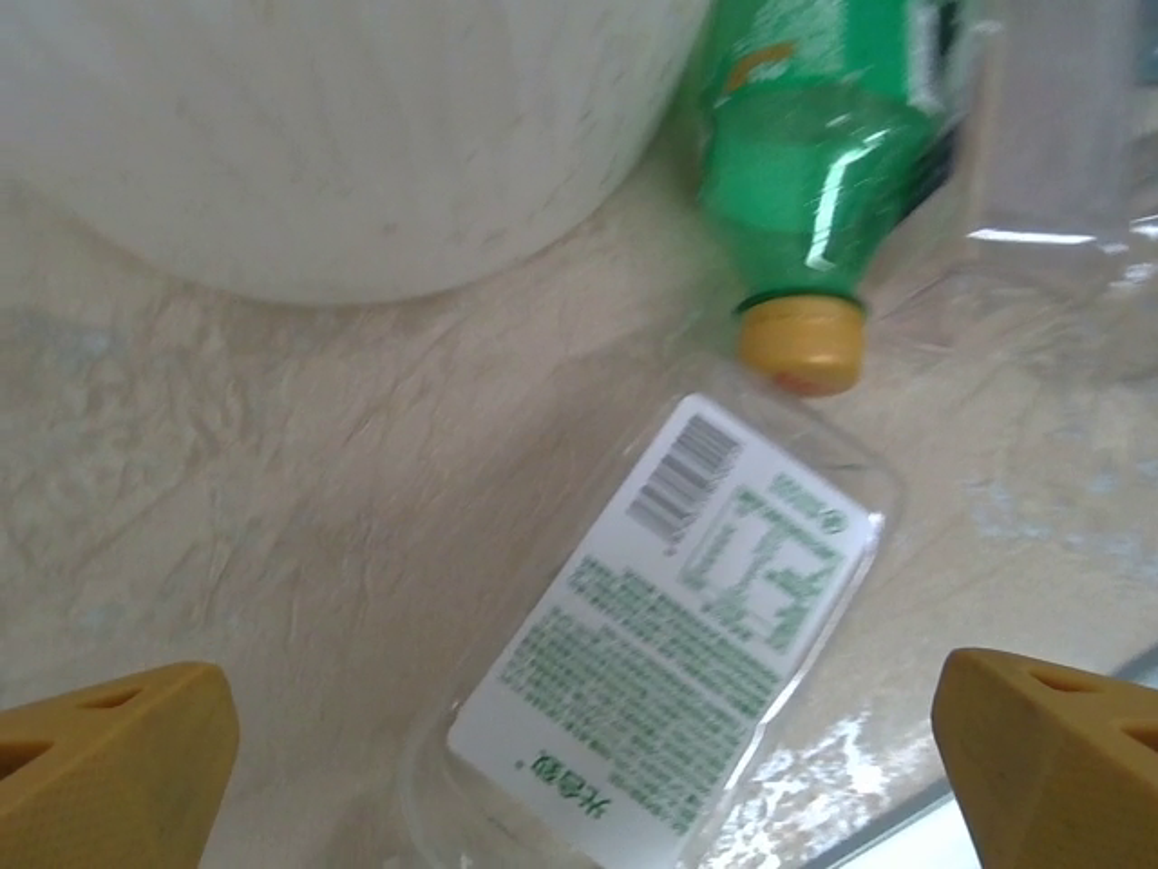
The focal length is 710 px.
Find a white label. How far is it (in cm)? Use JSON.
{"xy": [673, 634], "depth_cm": 15.0}
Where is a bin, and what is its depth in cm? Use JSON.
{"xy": [328, 147], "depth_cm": 11.9}
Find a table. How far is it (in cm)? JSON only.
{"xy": [274, 491], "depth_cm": 19.1}
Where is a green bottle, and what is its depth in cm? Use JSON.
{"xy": [824, 147], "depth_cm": 16.5}
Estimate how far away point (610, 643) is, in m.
0.150
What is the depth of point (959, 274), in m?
0.172
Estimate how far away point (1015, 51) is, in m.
0.167
